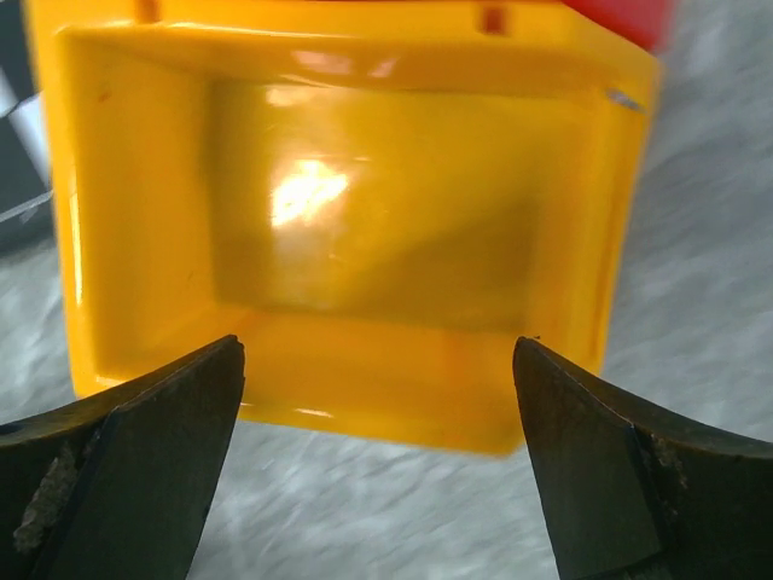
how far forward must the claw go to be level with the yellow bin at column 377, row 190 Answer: around 7.9 centimetres
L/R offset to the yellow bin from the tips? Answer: left 0.3 centimetres
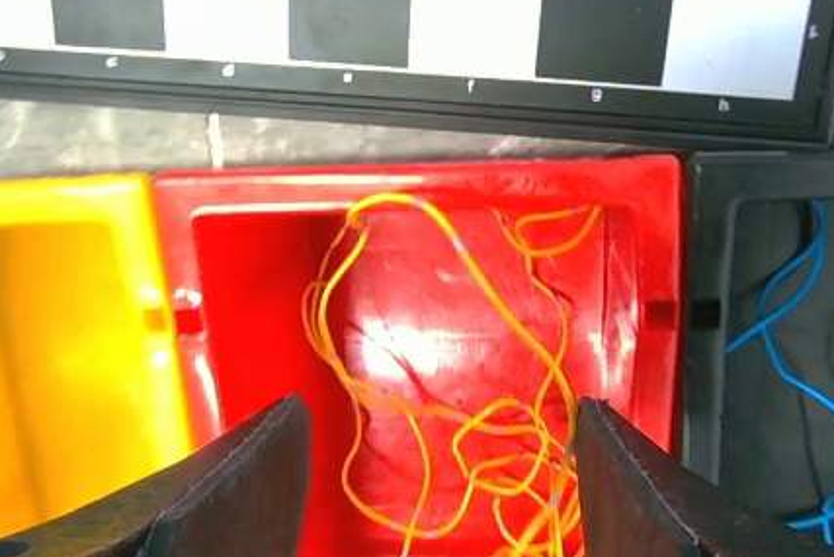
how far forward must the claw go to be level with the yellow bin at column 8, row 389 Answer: around 7.7 centimetres
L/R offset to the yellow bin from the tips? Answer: left 16.5 centimetres
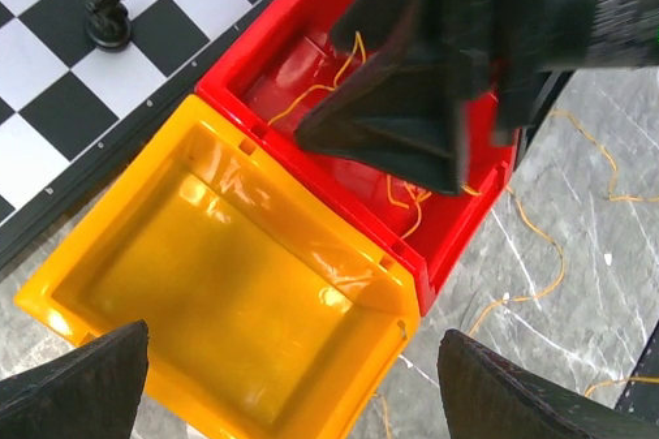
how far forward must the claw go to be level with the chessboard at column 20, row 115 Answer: around 14.6 centimetres
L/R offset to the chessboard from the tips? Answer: left 14.6 centimetres
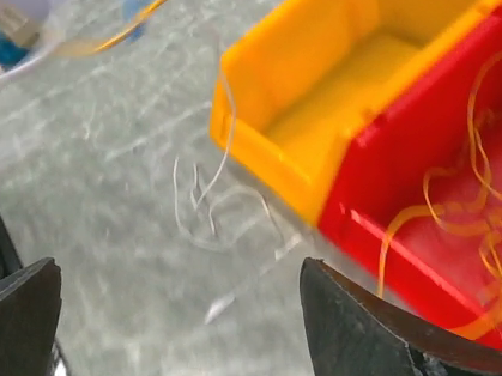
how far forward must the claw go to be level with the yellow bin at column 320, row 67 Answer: around 24.6 centimetres
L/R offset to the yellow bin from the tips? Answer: right 10.1 centimetres
